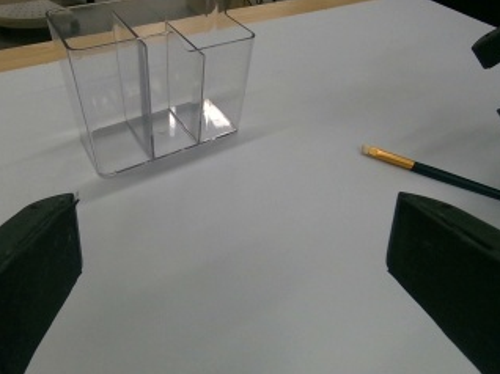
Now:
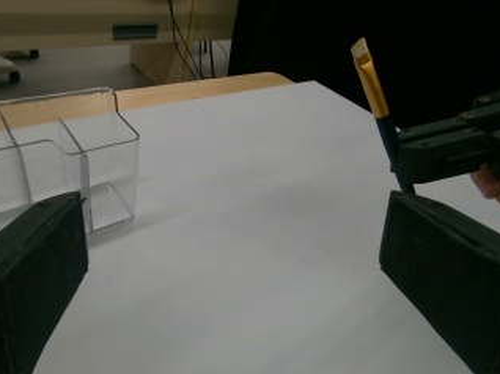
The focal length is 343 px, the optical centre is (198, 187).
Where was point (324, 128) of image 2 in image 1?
[432, 42]
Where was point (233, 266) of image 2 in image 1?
[348, 179]
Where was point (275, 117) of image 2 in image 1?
[373, 33]
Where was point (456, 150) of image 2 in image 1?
moved
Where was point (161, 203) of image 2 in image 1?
[262, 119]
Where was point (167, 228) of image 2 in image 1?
[272, 142]
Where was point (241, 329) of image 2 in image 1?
[365, 238]
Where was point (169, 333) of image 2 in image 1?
[290, 239]
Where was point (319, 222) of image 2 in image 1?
[438, 138]
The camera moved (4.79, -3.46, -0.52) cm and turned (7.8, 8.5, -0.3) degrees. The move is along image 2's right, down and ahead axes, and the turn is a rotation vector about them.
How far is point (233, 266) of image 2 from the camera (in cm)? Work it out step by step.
In image 1: (348, 179)
Lens distortion: small
Corrected for the turn = (348, 179) rotated by (-7.8, -8.5, 0.3) degrees = (291, 226)
Disparity in x = 291 - 233 = 58 px
Pixels from centre = 291 - 198 = 93 px
Depth = (focal length · move right - pixels from centre · move ahead) / disparity = (343 · 4.79 - 93 · (-0.52)) / 58 = (1642.97 - (-48.36)) / 58 = 1691.33 / 58 = 29.2 cm
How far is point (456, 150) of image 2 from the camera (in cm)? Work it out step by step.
In image 1: it moved, so can't triangulate
Estimated depth ≈ 17.7 cm
